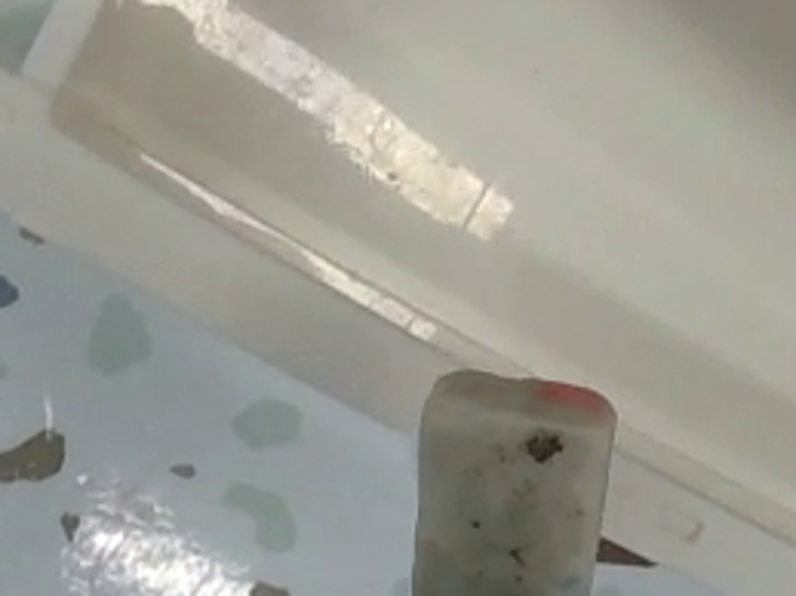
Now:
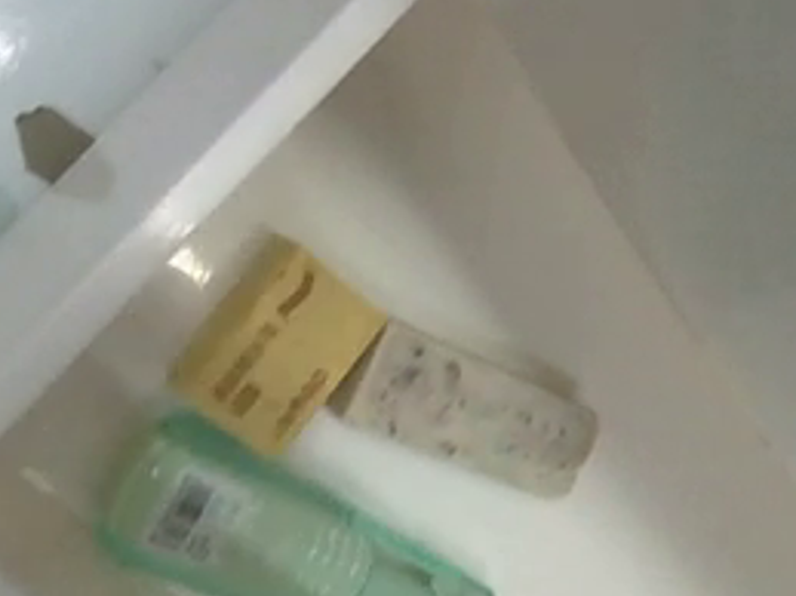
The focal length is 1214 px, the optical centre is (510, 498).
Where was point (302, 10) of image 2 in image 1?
out of view
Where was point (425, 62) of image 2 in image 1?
out of view
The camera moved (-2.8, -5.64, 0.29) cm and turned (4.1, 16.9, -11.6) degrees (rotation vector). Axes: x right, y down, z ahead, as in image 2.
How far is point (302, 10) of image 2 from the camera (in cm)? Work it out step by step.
Same point in image 1: out of view, so can't triangulate
Depth: about 15.6 cm
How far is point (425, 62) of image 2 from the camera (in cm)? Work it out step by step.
Same point in image 1: out of view, so can't triangulate
Depth: about 22.3 cm
